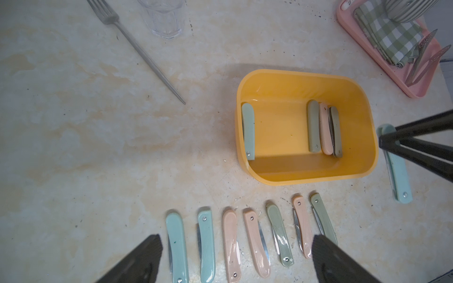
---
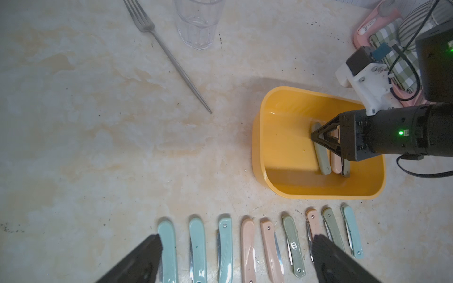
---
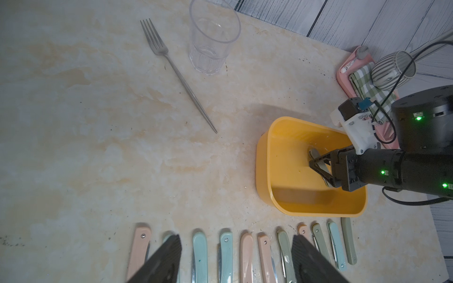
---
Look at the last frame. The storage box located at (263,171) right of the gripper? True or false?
true

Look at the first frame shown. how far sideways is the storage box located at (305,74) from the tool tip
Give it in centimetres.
12.5 right

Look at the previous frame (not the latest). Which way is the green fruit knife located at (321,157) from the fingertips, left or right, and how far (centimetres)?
18.1 right

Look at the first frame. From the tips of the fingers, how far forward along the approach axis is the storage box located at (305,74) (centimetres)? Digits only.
21.5

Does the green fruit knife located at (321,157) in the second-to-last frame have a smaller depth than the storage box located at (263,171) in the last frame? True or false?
false

